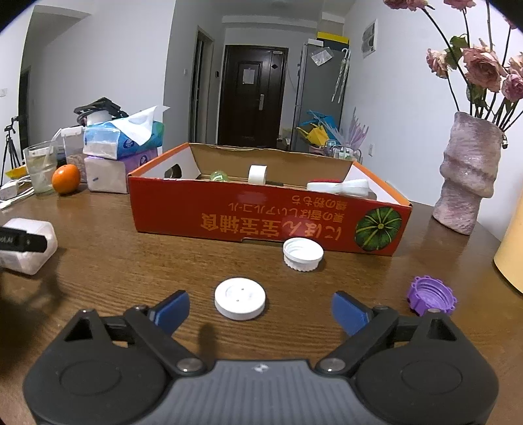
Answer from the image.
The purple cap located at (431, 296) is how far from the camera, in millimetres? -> 192 mm
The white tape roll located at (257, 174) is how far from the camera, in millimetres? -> 397 mm
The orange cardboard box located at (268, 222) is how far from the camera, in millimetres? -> 259 mm
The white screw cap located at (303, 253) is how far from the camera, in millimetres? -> 241 mm
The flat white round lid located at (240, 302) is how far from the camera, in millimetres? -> 183 mm
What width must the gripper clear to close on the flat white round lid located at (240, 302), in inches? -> 1.6 in
